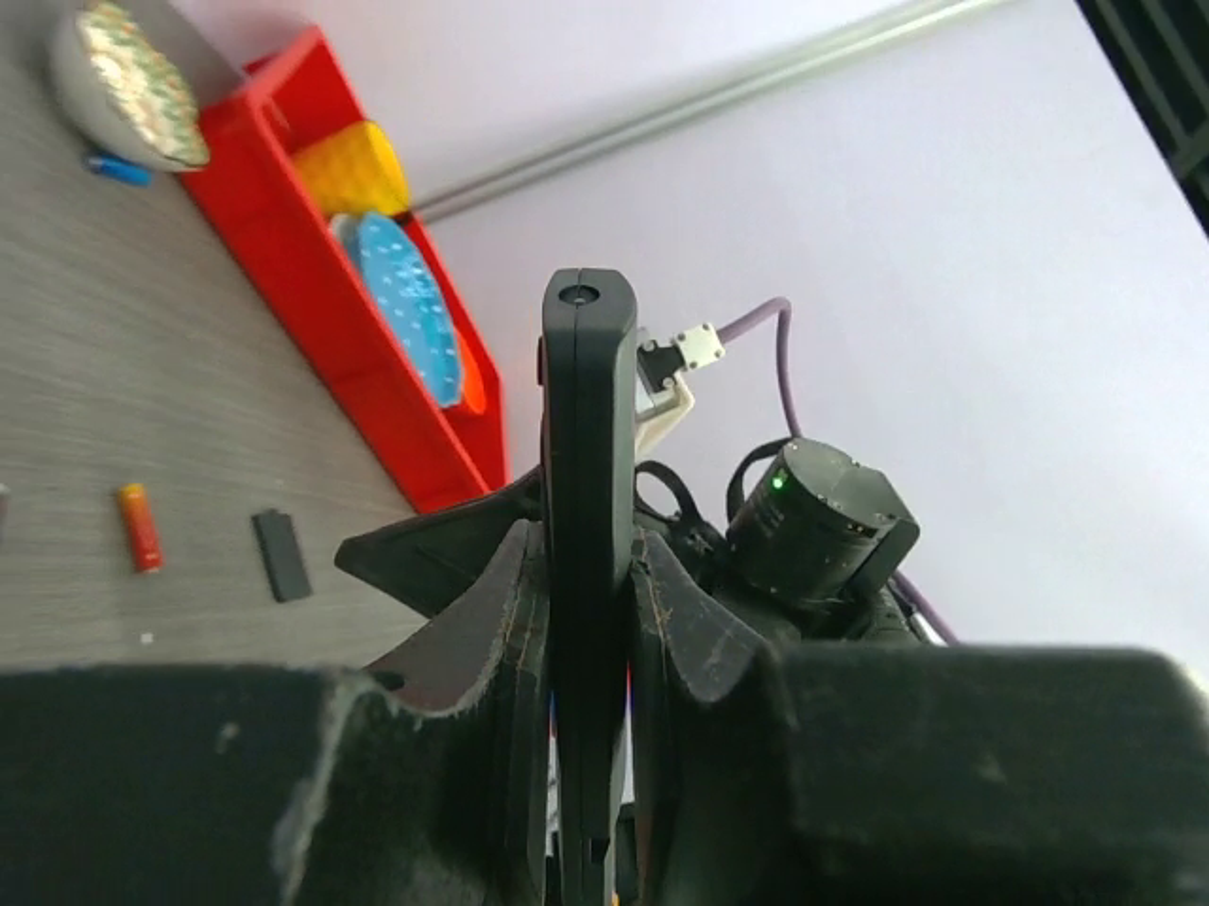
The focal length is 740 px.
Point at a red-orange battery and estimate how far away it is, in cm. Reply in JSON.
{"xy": [133, 499], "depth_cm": 35.1}
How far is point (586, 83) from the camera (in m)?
0.866
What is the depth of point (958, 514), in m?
0.827
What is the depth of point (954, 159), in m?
0.892
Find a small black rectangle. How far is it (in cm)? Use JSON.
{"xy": [274, 527], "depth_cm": 46.7}
